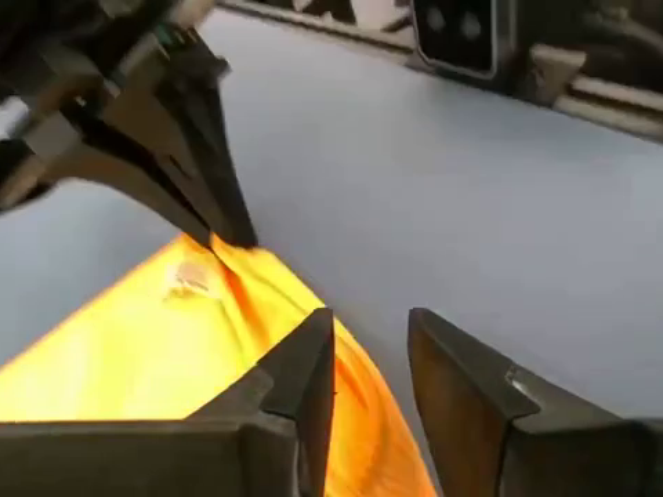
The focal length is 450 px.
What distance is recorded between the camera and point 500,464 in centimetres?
6.0

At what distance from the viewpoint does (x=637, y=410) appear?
0.371 ft

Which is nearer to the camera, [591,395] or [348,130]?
[591,395]

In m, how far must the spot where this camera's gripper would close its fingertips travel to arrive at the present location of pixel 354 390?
0.040

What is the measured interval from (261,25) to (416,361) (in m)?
0.319

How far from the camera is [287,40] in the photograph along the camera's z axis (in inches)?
12.26

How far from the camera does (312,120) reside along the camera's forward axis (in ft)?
0.811

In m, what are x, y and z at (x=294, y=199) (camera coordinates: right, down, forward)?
(-0.018, -0.023, 0.215)

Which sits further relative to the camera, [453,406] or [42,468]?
[453,406]

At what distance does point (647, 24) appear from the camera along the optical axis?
0.490 ft

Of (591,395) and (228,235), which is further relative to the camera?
(228,235)

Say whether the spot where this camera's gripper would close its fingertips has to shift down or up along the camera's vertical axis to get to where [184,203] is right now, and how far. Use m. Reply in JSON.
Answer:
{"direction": "up", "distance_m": 0.039}

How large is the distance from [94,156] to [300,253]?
0.087 metres

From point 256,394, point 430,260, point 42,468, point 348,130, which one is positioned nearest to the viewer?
point 42,468

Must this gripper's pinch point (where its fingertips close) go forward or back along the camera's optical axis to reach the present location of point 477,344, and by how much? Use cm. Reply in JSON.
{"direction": "back", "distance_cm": 2.6}

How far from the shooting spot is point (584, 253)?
0.144m

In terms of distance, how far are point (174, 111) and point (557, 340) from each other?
0.151 meters

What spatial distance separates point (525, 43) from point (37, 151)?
192 millimetres

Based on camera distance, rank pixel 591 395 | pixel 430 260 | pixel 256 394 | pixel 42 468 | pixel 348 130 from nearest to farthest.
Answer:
pixel 42 468 → pixel 256 394 → pixel 591 395 → pixel 430 260 → pixel 348 130

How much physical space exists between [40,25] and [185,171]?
0.216 ft

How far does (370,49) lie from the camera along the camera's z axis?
266 mm

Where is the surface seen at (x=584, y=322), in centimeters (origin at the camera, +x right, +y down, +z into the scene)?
(7.5, 2.2, 13.1)

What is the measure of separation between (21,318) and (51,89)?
0.155 m

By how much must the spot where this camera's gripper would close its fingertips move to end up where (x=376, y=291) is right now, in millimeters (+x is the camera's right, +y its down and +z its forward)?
(7, -4, 57)

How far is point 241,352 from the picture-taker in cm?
16.4

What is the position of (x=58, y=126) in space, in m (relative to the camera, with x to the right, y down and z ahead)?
(-0.097, -0.043, 0.157)

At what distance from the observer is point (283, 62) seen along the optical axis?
296mm
